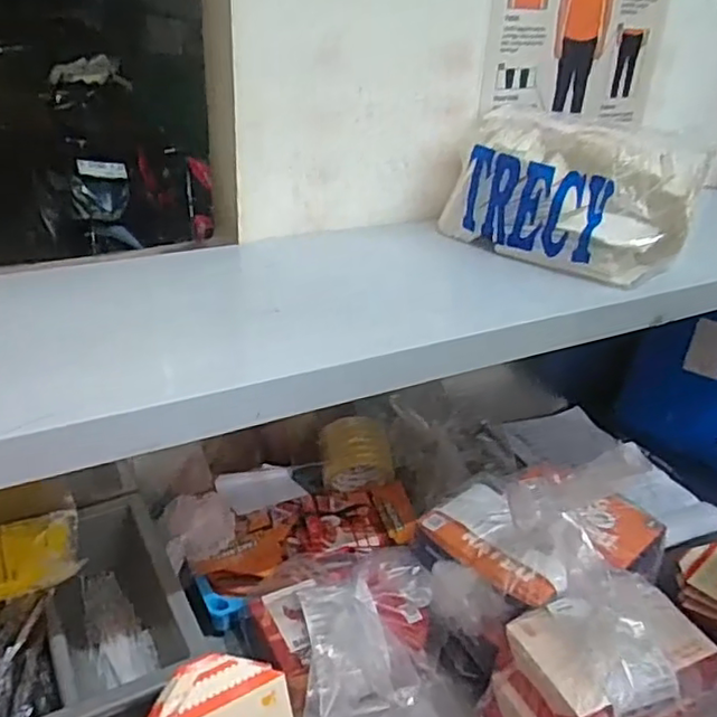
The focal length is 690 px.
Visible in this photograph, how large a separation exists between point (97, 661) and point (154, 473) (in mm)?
238

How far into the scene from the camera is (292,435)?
38.52 inches

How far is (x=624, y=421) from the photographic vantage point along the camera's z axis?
1283mm

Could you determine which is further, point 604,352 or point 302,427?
point 604,352

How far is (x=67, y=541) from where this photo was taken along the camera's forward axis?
2.515 feet

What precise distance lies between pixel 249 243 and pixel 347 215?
0.129 metres

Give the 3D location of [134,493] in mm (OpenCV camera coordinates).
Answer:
(-287, 173, 867)

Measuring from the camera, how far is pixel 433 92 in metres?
0.823

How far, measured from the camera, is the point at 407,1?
2.494ft

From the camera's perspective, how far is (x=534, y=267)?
771 mm

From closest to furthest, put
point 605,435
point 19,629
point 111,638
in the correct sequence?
point 19,629 < point 111,638 < point 605,435

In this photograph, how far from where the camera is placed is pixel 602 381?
129.5 cm

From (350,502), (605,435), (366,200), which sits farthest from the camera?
(605,435)

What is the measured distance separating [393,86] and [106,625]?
0.695 meters

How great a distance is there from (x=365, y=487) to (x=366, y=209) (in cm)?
37.8

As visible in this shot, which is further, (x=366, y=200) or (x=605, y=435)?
(x=605, y=435)

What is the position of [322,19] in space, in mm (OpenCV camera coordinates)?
(-39, -356, 727)

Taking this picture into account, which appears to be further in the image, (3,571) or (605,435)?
(605,435)

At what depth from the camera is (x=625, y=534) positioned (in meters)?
0.802

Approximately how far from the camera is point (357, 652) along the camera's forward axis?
2.128ft

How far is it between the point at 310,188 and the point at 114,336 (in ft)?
0.936

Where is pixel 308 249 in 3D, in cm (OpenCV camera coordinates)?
(-6.1, -12.9, 81.8)

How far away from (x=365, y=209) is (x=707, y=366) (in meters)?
0.619
